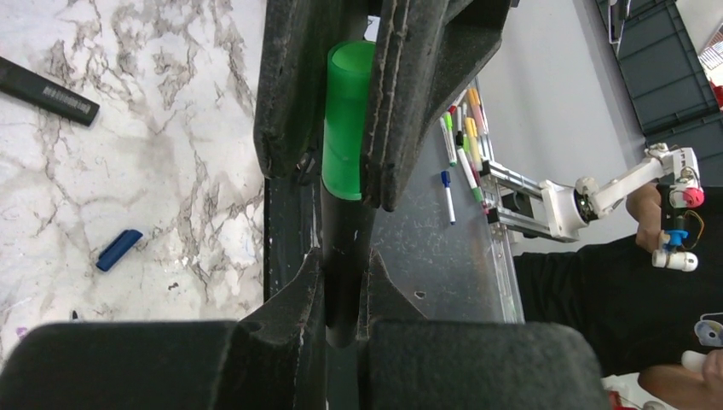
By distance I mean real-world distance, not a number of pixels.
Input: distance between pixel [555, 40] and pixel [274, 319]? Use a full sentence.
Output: Pixel [555, 40] and pixel [274, 319] are 279.9 centimeters apart.
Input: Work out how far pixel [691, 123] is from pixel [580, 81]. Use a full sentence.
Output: In the real scene, pixel [691, 123] and pixel [580, 81] are separated by 63.5 centimeters, point to point.
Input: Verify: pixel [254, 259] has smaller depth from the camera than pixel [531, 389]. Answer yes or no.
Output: No.
